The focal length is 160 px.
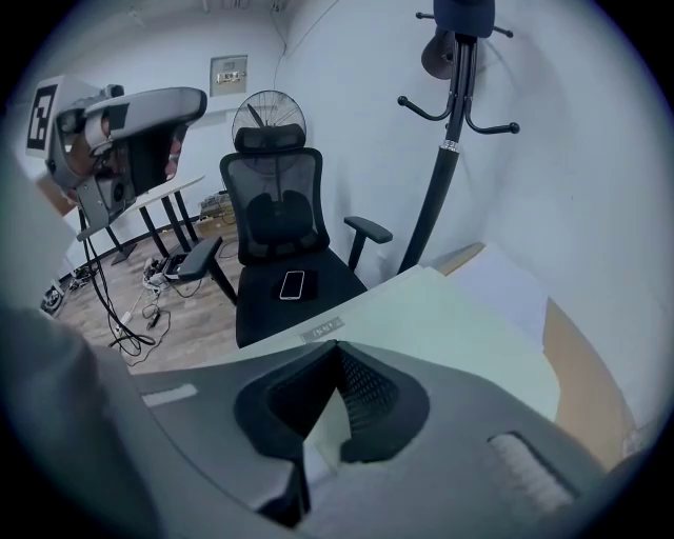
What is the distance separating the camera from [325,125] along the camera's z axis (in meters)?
0.92

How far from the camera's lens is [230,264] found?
1.31 meters

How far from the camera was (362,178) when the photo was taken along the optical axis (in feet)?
2.61

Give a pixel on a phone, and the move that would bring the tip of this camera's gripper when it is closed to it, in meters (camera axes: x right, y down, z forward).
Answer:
(293,283), offset (-0.175, 0.025, 0.527)

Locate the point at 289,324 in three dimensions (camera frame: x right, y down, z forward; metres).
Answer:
(-0.156, 0.192, 0.479)

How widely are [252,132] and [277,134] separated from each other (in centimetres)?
12.6

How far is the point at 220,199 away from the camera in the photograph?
172.3 centimetres

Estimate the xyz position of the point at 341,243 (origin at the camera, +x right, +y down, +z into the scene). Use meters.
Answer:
(0.029, -0.158, 1.195)

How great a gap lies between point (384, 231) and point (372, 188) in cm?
34.3

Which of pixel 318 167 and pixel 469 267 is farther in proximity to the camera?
pixel 318 167

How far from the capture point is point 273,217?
72.0 cm

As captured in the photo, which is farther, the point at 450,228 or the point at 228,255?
the point at 228,255

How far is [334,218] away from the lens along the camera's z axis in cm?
119.1

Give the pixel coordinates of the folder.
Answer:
[443,315]

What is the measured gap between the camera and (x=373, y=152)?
0.67 m

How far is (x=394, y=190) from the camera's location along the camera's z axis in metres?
0.65

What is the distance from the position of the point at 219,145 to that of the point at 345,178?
1.82 m

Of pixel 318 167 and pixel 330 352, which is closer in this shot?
pixel 330 352

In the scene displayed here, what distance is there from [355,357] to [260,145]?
92.1 cm
